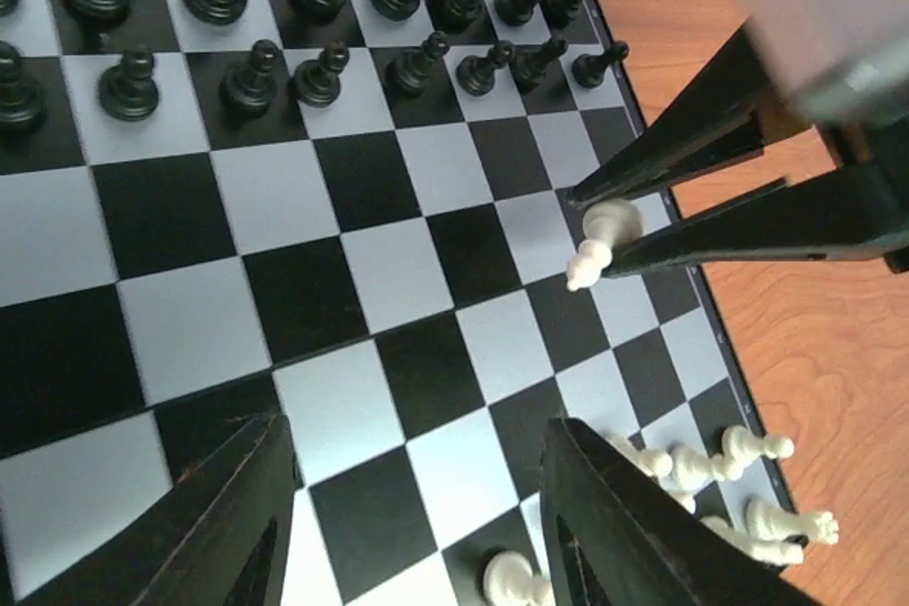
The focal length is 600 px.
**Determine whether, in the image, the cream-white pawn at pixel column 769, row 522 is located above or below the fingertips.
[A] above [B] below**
B

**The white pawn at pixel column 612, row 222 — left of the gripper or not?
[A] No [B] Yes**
A

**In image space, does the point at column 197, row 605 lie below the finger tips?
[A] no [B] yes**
B

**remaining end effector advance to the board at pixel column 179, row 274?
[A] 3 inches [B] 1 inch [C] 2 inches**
A

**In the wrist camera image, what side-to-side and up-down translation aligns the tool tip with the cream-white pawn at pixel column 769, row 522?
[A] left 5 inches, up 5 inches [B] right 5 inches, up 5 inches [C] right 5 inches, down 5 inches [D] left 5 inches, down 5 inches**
C

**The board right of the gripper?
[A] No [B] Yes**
A

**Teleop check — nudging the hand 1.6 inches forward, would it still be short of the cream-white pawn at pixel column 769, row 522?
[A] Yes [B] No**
A

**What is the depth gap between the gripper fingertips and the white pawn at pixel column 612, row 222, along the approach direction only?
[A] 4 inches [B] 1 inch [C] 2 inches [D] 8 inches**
A

